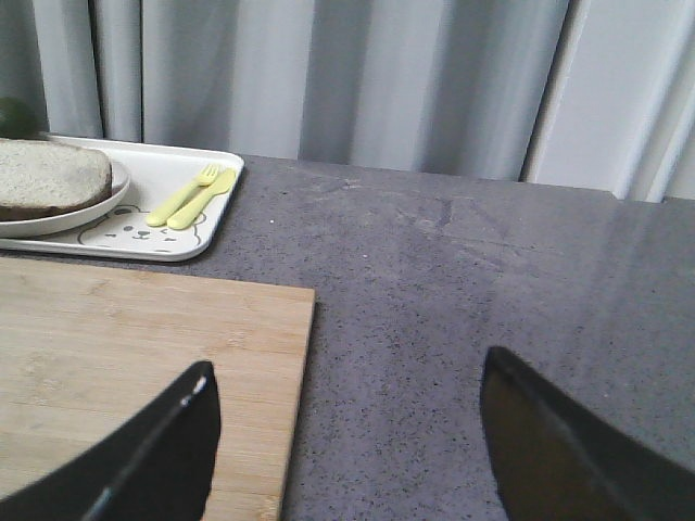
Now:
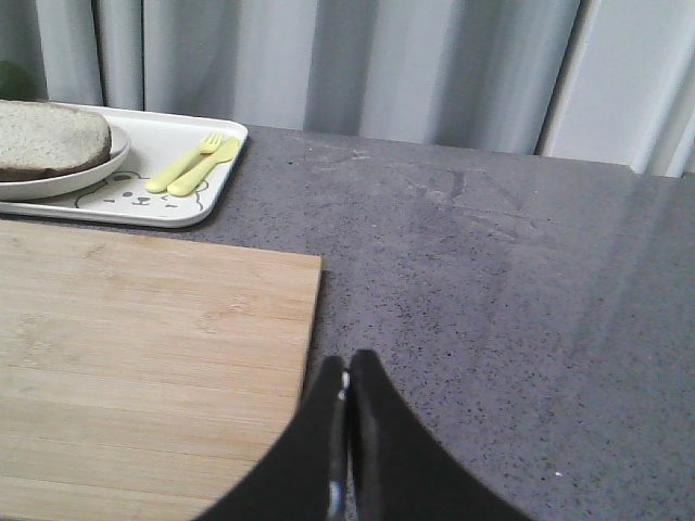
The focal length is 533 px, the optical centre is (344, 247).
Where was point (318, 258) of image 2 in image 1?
[311, 291]
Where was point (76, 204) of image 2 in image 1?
[79, 240]
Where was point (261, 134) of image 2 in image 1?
[256, 164]
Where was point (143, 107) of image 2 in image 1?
[143, 138]
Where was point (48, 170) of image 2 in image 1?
[52, 208]
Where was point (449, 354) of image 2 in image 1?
[435, 384]
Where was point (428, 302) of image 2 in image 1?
[416, 332]
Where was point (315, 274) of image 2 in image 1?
[308, 306]
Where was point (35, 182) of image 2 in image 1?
[40, 220]
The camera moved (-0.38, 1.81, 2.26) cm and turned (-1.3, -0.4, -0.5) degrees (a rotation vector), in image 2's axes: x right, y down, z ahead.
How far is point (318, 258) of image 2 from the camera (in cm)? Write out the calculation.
In image 1: (311, 291)
Lens distortion: small
Corrected for the turn = (311, 291) rotated by (1.3, 0.4, 0.5) degrees = (314, 279)
Parallax in y = 279 - 258 = 21 px
Pixels from centre = 279 - 247 = 32 px
Depth = (focal length × move down - pixels from centre × move ahead) / parallax = (533 × 1.81 - 32 × 2.26) / 21 = (964.73 - 72.32) / 21 = 892.41 / 21 = 42.5 cm
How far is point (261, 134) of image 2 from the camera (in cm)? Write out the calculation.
In image 1: (256, 164)
Lens distortion: small
Corrected for the turn = (256, 164) rotated by (1.3, 0.4, 0.5) degrees = (260, 151)
Parallax in y = 151 - 134 = 17 px
Pixels from centre = 151 - 247 = -96 px
Depth = (focal length × move down - pixels from centre × move ahead) / parallax = (533 × 1.81 - (-96) × 2.26) / 17 = (964.73 - (-216.96)) / 17 = 1181.69 / 17 = 69.5 cm
